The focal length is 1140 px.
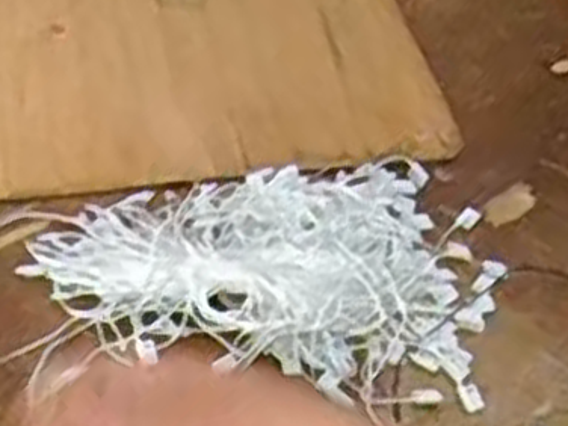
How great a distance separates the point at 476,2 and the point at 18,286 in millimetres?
286

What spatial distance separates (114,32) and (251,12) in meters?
0.067

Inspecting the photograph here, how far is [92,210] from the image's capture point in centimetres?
45.1

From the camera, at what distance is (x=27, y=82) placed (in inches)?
19.77

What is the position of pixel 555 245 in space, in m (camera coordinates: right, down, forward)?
(0.109, 0.013, 0.467)

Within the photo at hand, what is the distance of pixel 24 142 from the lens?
1.559ft

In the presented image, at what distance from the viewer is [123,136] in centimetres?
48.6

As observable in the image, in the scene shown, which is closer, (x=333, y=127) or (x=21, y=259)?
(x=21, y=259)

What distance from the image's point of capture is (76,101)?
1.626 ft

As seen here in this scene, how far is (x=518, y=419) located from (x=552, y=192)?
120mm

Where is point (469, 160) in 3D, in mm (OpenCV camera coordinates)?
(79, -22, 499)

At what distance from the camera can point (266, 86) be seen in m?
0.518

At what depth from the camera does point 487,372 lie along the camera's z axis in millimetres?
416

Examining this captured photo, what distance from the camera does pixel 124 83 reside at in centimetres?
50.9

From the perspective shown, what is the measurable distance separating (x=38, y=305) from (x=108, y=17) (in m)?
0.177

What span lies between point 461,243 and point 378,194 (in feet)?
0.127

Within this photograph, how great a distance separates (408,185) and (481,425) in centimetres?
11.8

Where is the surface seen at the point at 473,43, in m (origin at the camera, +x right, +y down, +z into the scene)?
(0.090, -0.081, 0.560)

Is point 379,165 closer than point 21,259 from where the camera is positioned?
No

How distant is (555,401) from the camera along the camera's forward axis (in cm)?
41.2
